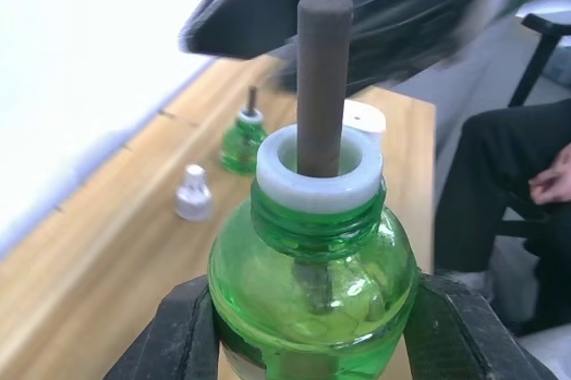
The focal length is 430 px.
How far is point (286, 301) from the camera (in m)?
0.075
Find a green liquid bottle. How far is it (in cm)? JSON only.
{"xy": [310, 307], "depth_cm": 7.5}
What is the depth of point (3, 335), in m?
0.244
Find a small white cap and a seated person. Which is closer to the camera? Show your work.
Small white cap: at (192, 193), depth ≈ 32.9 cm
Seated person: at (537, 175), depth ≈ 87.9 cm
Compare the depths: 32.9 < 87.9
Closer to the camera: small white cap
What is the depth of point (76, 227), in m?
0.315
